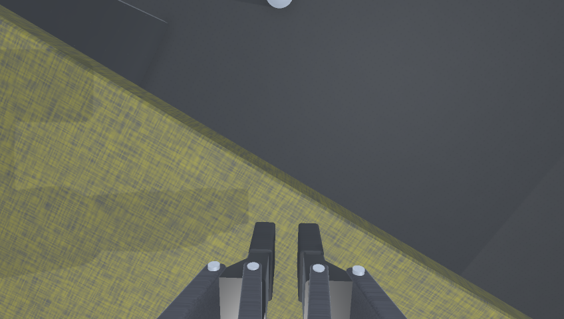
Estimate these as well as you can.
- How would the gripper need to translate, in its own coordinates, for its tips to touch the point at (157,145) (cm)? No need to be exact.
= left: 9, up: 4 and forward: 7
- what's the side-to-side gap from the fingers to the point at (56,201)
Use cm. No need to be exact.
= left: 17
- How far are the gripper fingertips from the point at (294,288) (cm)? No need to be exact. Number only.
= 10
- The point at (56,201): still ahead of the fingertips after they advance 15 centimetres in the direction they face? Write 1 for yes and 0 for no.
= 0
